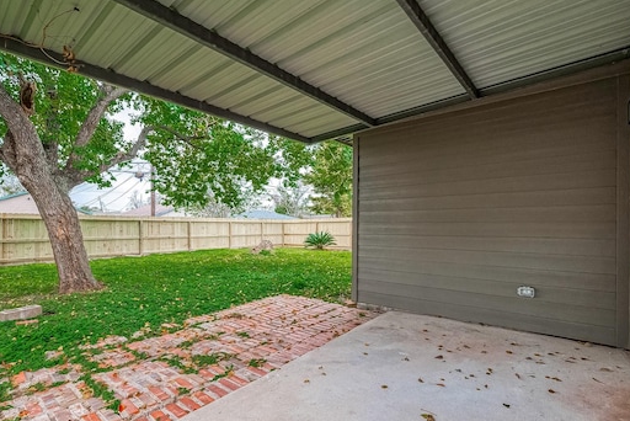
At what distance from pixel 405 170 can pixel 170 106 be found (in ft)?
15.2

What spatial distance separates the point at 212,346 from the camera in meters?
3.15

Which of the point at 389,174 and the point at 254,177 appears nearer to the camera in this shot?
the point at 389,174

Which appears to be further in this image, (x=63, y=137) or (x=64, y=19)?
(x=63, y=137)

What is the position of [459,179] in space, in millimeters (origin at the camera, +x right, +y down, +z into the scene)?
(1715, -365, 3973)

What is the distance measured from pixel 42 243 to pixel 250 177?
580 cm

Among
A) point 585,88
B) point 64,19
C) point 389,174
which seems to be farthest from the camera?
point 389,174

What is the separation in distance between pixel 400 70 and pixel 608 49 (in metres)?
1.66

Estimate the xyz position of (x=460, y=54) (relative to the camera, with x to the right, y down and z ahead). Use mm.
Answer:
(1203, -1282, 2799)

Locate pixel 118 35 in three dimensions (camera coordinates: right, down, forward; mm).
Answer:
(-1418, -1260, 2397)

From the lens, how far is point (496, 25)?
7.80ft

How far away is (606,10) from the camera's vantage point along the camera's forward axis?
2263 mm

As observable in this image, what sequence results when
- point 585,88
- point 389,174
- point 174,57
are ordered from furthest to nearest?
point 389,174 > point 585,88 > point 174,57

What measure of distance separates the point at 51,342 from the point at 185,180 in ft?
14.8

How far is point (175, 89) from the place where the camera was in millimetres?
3312

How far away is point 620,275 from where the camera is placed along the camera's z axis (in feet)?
9.88

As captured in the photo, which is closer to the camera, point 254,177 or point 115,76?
point 115,76

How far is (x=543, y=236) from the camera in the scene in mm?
3422

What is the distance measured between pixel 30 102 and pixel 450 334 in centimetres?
444

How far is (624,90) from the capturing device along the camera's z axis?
9.96 ft

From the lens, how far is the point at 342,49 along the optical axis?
2.66 metres

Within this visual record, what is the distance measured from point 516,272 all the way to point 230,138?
17.5ft

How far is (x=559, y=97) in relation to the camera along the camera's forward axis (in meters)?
3.37
